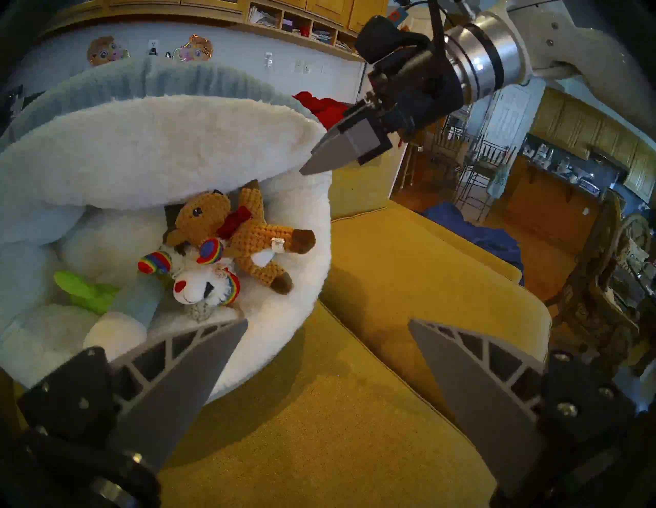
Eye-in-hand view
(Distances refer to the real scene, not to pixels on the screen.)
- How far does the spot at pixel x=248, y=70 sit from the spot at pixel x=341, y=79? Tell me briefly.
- 1.05 m or so.
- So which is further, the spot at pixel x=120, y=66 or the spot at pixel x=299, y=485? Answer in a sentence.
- That's the spot at pixel x=299, y=485.
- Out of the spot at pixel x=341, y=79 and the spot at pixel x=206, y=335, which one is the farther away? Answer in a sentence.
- The spot at pixel x=341, y=79 sits farther back.
